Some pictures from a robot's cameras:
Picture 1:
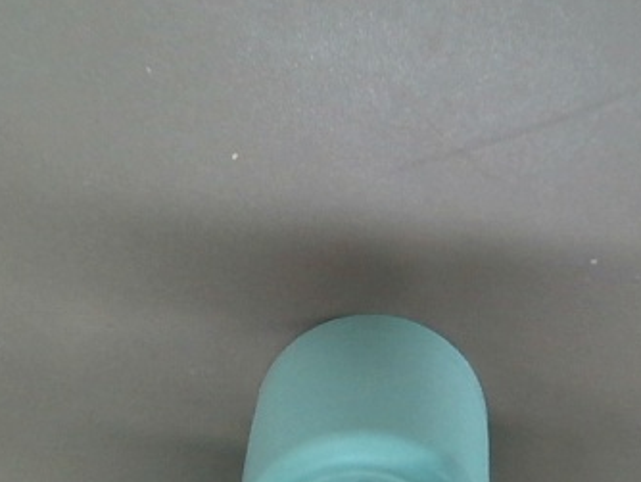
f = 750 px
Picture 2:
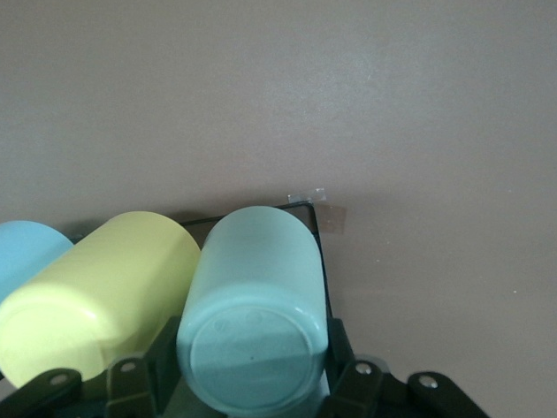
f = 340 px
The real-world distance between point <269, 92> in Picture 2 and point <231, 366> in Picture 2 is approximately 21 centimetres.
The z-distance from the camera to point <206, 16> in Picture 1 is 23 centimetres.
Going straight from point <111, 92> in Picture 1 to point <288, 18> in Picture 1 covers 6 centimetres.
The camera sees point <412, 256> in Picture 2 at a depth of 29 centimetres.
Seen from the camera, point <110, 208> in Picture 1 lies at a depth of 25 centimetres.
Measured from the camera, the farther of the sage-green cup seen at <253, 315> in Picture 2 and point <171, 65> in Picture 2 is point <171, 65> in Picture 2.
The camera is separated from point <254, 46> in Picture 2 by 26 centimetres.
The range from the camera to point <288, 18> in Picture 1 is 23 centimetres.
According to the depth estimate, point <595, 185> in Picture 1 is 22 centimetres from the camera.
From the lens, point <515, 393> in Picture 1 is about 24 centimetres away.
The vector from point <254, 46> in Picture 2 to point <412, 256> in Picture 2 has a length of 21 centimetres.
